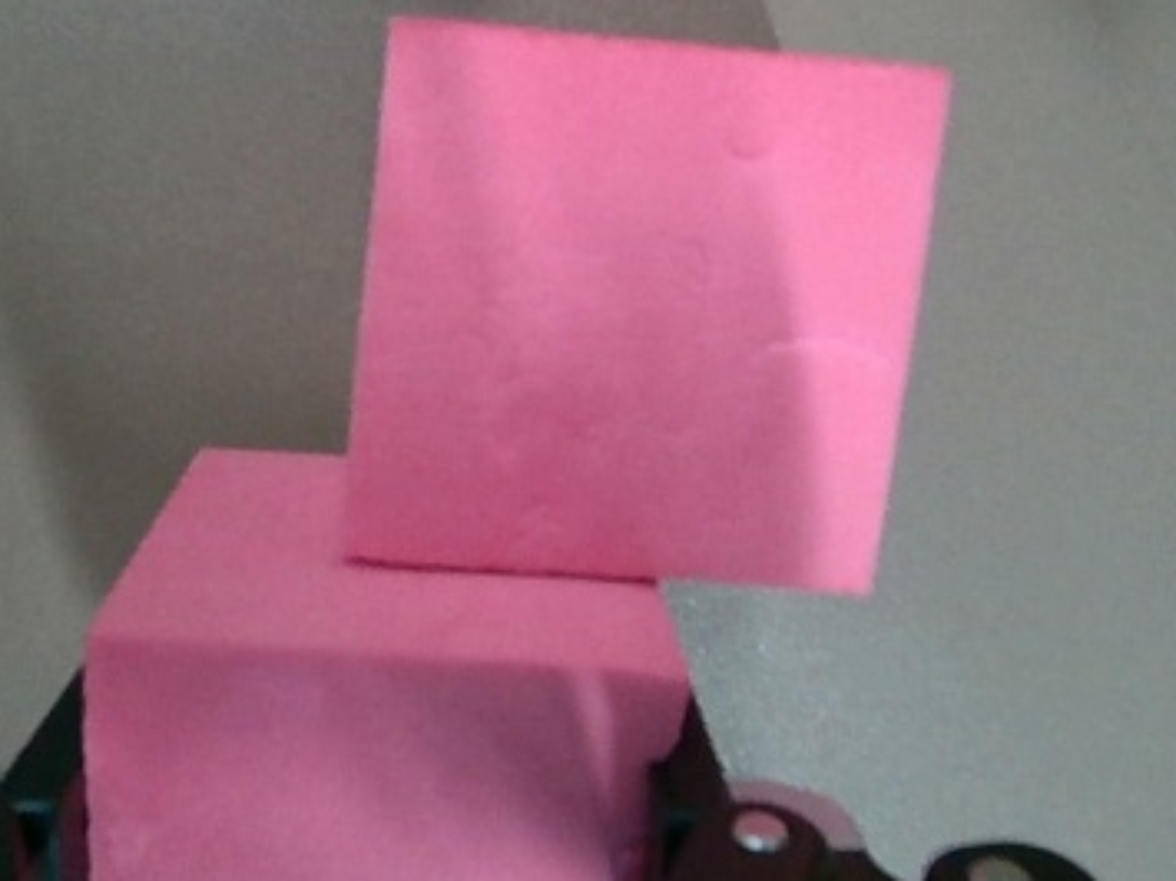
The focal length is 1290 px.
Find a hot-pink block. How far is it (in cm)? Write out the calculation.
Position in the image: (366, 773)
Endpoints: (86, 747), (659, 753)
Size in the image = √((659 - 86)² + (753 - 747)²) = 573 px
True size ≈ 5.6 cm
Distance from the camera = focal length × true size / size in the image = 1290 × 5.6 / 573 = 12.6 cm
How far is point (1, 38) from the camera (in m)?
0.19
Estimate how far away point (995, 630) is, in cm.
21.1
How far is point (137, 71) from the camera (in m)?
0.19
